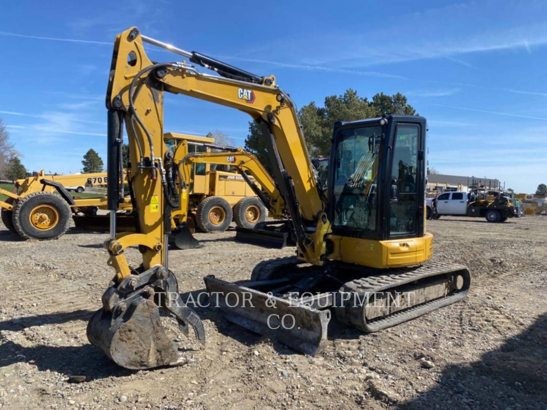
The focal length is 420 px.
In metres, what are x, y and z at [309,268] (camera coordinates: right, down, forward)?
(0.55, 0.97, 6.38)

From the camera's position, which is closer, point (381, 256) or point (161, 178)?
point (161, 178)

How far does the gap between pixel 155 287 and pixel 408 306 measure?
3343mm

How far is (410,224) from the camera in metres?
5.62

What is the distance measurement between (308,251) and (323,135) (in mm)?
29221

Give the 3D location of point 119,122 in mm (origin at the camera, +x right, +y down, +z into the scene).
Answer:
(-1463, -783, 4000)

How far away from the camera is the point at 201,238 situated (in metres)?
12.9

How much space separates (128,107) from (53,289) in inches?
165

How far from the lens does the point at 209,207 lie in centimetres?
1385

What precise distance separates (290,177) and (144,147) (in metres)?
2.03

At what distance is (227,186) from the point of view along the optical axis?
14.9 meters

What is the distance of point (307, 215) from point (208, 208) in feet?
28.2

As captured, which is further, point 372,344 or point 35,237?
point 35,237

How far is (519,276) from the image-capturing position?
8.33 m

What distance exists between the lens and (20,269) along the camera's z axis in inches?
316

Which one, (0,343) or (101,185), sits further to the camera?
(101,185)

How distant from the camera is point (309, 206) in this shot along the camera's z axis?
5.62m

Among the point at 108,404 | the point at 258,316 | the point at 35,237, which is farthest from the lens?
the point at 35,237

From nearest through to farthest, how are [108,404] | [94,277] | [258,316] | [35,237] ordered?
[108,404] → [258,316] → [94,277] → [35,237]

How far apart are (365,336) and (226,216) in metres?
9.78

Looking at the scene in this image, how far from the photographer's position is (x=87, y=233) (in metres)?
13.4

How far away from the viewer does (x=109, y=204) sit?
401 cm

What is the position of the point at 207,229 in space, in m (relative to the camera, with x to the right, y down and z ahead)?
(-2.16, 0.81, 13.90)
